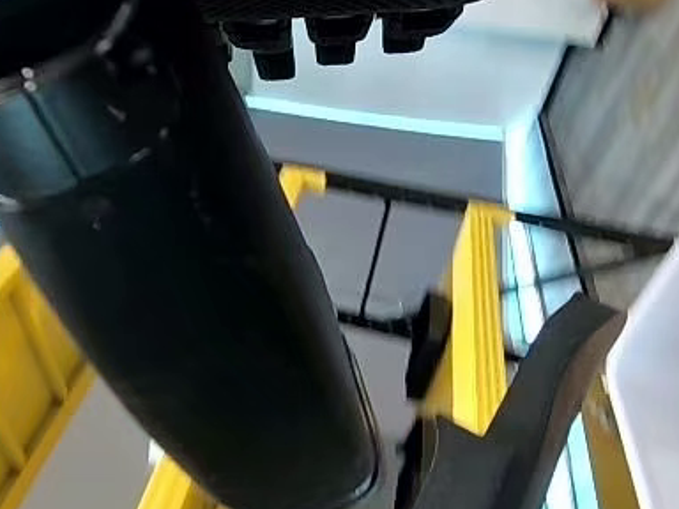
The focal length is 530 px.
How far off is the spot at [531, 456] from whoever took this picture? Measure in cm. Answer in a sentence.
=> From the lens, the spot at [531, 456] is about 10.4 centimetres away.
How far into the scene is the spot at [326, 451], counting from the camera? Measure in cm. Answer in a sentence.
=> The spot at [326, 451] appears at a camera distance of 9.0 centimetres.
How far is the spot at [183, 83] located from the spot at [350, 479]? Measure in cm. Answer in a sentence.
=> From the spot at [183, 83] to the spot at [350, 479] it is 7.5 centimetres.
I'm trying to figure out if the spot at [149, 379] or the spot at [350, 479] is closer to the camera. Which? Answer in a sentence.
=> Weighing the spot at [149, 379] against the spot at [350, 479] for camera distance, the nearer is the spot at [149, 379].
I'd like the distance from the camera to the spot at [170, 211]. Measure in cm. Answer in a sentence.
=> The spot at [170, 211] is at a depth of 5.9 centimetres.
